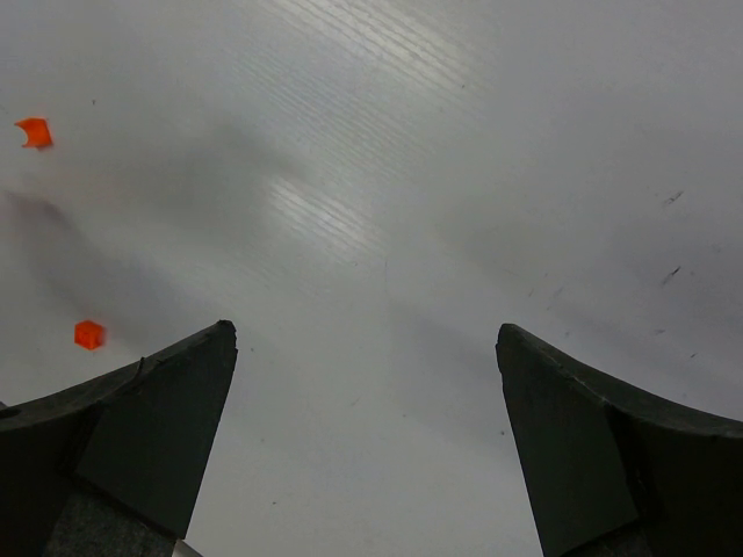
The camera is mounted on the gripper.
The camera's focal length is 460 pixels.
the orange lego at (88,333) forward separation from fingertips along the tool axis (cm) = 9
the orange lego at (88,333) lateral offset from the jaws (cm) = 21 to the left
